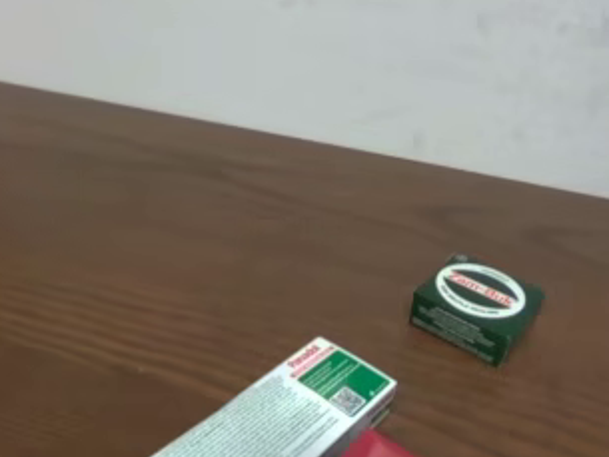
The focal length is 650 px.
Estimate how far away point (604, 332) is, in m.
0.42
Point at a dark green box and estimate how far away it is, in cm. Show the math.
Pixel: (476, 308)
Edges: (426, 281), (524, 330)
Apparent size = sqrt((524 - 426)**2 + (330 - 281)**2) = 110 px
True size ~ 6.5 cm
Depth = focal length * true size / apparent size = 650 * 6.5 / 110 = 38.4 cm
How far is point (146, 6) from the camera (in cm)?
60.0
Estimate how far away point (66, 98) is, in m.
0.66
